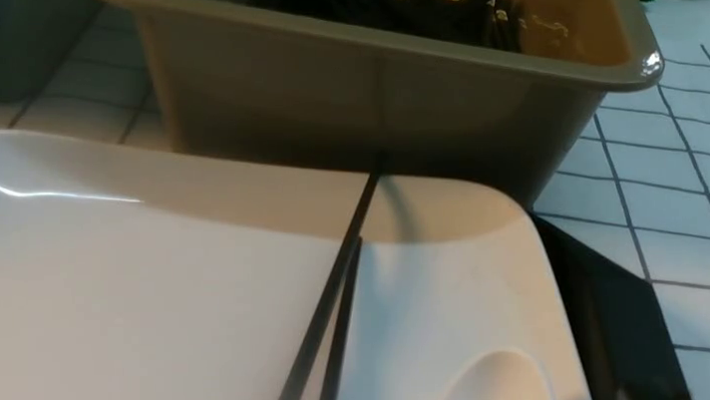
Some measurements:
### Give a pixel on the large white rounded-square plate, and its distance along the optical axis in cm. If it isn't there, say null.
column 73, row 332, 31.4 cm

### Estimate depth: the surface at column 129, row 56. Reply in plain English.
The distance from the camera to the surface at column 129, row 56 is 48.7 cm.

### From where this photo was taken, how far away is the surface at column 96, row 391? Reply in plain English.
The surface at column 96, row 391 appears at a camera distance of 29.5 cm.

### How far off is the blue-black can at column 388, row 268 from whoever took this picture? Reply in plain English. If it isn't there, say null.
null

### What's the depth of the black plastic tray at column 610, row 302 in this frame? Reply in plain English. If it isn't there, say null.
The image puts the black plastic tray at column 610, row 302 at a depth of 32.8 cm.

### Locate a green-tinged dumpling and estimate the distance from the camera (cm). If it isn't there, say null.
null

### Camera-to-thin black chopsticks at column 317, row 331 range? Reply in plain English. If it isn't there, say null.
From the lens, the thin black chopsticks at column 317, row 331 are about 32.2 cm away.

